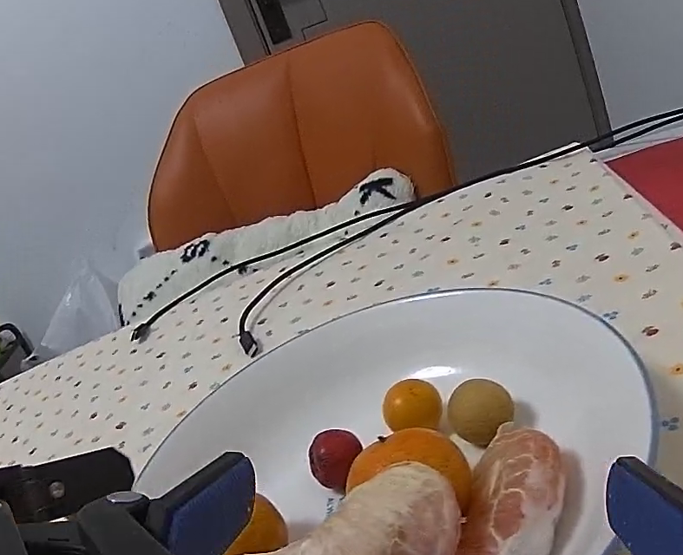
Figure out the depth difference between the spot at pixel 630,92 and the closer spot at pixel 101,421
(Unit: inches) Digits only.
40.0
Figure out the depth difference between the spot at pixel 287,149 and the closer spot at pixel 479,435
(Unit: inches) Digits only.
26.9
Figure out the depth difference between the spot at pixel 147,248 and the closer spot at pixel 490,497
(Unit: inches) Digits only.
61.7
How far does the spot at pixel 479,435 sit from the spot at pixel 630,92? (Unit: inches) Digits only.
57.3
